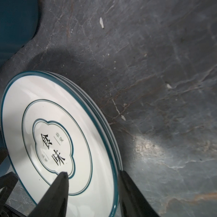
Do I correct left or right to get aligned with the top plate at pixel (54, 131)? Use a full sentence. To center on the top plate at pixel (54, 131), the arm must translate left.
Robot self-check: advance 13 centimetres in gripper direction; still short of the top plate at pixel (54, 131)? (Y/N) N
